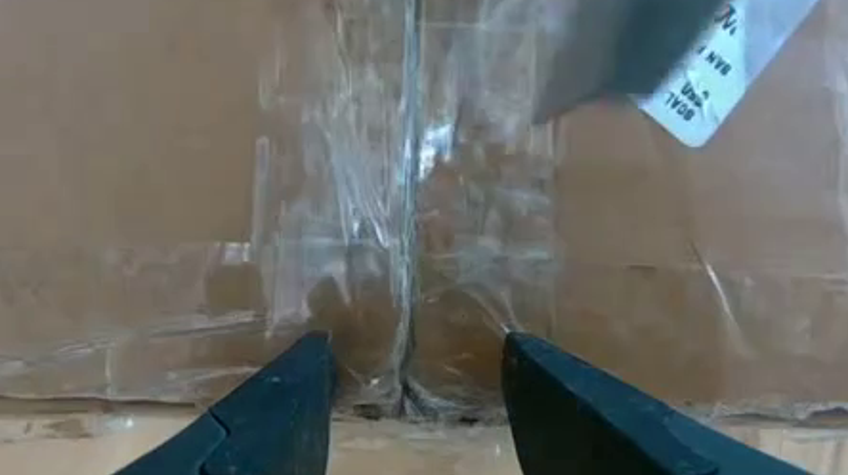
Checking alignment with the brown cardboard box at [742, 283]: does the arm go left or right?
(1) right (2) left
1
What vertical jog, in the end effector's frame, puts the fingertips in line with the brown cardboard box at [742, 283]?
Up 0.001 m
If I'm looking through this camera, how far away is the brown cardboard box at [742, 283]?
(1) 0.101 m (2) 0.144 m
2
